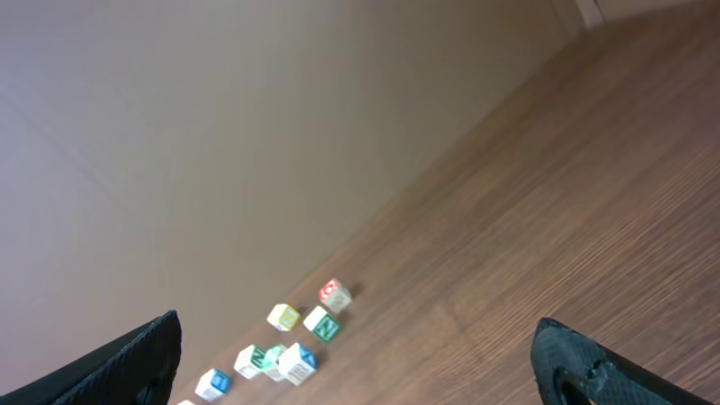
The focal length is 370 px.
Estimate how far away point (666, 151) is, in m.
0.313
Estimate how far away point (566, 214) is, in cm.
34.1
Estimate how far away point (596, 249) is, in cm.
29.1
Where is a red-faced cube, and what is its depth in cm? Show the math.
Location: (335, 298)
Endpoints: (324, 286), (345, 306)
Span in the image = sqrt((345 - 324)**2 + (306 - 286)**2) = 29 px
Real span ~ 3.9 cm
Depth = focal length * real span / span in the image = 370 * 3.9 / 29 = 49.8 cm
